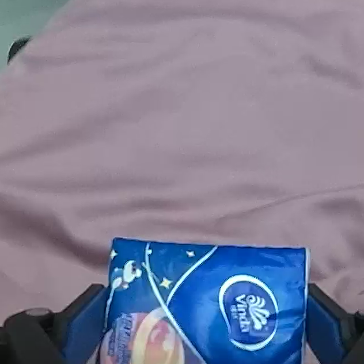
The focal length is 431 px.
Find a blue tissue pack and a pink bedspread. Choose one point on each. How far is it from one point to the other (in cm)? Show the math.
Blue tissue pack: pixel (210, 319), depth: about 12.4 cm
Pink bedspread: pixel (268, 106), depth: about 30.3 cm
Offset in the image plane: about 10.8 cm
Depth offset = 30.3 - 12.4 = 17.9 cm
Total distance = sqrt(offset in the image plane^2 + depth offset^2) = sqrt(10.8^2 + 17.9^2) = 20.9 cm
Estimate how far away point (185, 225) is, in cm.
24.8
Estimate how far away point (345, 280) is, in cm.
24.1
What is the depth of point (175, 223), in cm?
24.8
